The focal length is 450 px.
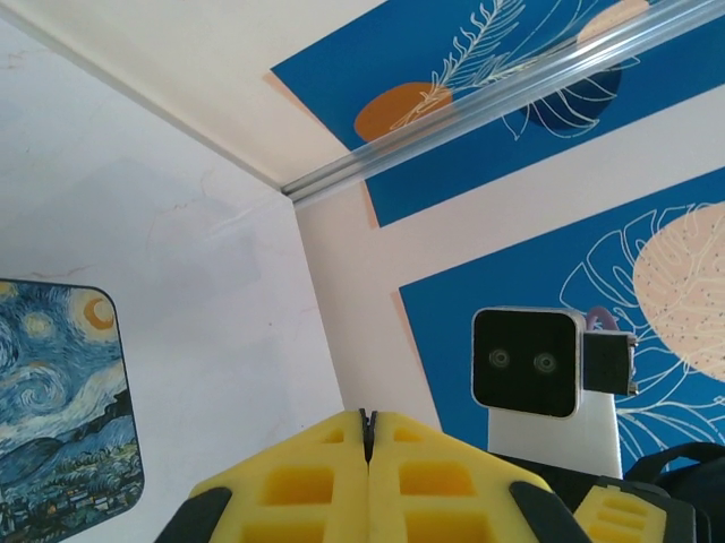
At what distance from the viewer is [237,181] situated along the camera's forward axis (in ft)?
2.08

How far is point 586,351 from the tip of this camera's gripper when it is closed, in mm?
116

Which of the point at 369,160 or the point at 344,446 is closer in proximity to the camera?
the point at 344,446

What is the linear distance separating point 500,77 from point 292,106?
335mm

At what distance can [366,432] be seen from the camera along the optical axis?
3.15 inches

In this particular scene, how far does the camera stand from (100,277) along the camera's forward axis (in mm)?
363

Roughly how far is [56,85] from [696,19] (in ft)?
2.69

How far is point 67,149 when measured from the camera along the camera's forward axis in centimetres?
37.9

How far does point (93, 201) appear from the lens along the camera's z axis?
386mm

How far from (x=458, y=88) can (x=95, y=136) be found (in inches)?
20.43

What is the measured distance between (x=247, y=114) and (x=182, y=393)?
1.296 ft

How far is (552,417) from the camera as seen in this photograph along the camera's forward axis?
0.19 meters

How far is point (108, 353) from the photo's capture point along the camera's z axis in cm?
26.0

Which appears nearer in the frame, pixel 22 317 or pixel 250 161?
pixel 22 317

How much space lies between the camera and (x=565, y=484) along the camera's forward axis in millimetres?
166

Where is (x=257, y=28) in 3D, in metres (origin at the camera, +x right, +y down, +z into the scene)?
(-0.117, -0.270, 0.492)

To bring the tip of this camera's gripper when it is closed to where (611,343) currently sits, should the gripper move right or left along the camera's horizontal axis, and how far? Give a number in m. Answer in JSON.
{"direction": "right", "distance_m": 0.093}

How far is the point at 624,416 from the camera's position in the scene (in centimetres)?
59.1

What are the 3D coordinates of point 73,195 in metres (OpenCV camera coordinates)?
(-0.242, -0.063, 0.368)

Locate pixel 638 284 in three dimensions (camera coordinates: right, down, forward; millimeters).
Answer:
(382, 19, 614)

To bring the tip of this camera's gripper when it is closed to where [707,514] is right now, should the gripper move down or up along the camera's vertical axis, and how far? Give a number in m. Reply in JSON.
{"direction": "down", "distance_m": 0.070}

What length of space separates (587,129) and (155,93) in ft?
2.01

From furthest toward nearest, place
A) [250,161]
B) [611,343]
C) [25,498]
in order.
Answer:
[250,161]
[25,498]
[611,343]

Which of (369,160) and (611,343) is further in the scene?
(369,160)

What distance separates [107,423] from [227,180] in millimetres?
424

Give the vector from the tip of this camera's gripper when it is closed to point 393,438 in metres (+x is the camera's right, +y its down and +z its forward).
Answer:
(0.004, -0.005, -0.015)

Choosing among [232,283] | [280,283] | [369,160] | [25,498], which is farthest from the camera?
[369,160]
